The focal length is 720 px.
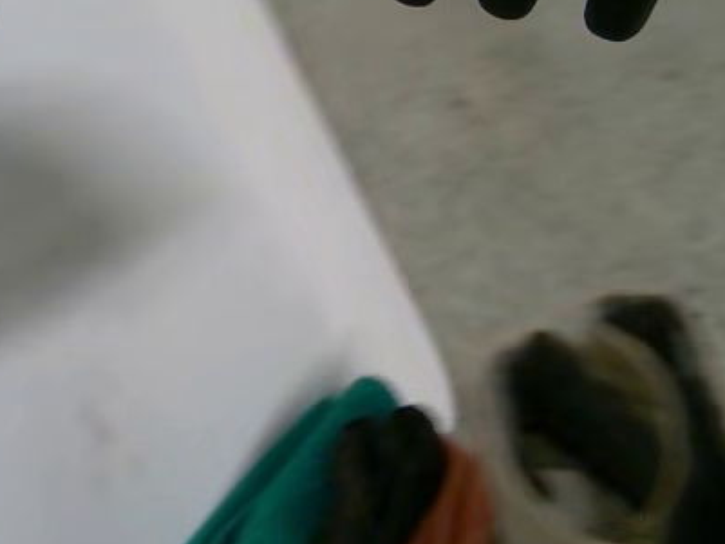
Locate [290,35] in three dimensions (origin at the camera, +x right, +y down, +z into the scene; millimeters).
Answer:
(-55, -181, 538)

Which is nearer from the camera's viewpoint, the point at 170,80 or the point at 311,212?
the point at 170,80

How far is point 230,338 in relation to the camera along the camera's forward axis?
0.317m

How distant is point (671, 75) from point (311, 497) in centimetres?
41.7

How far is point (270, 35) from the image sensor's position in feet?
1.596

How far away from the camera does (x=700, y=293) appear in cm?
58.0

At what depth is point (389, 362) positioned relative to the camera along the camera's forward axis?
482 mm

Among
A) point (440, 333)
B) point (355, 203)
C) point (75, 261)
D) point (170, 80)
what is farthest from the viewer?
point (440, 333)

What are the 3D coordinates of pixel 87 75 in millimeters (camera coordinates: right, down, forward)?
(-114, -82, 283)

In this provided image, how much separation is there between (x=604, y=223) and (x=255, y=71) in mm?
300

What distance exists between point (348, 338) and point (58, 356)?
0.755 ft

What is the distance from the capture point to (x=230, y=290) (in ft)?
1.086

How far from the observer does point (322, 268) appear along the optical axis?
0.436 metres

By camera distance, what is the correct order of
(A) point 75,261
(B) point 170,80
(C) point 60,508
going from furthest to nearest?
(B) point 170,80 > (A) point 75,261 > (C) point 60,508

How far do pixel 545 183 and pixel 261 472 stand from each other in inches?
14.24

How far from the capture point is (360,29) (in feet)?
1.822

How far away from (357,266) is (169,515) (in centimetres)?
26.5

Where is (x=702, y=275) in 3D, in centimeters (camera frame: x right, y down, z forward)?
(25.9, 0.2, 57.5)

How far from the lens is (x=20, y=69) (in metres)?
0.248

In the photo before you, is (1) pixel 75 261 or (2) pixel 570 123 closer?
(1) pixel 75 261

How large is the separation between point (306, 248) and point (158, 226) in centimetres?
13.8

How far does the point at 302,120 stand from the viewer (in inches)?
19.15

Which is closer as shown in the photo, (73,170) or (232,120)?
(73,170)
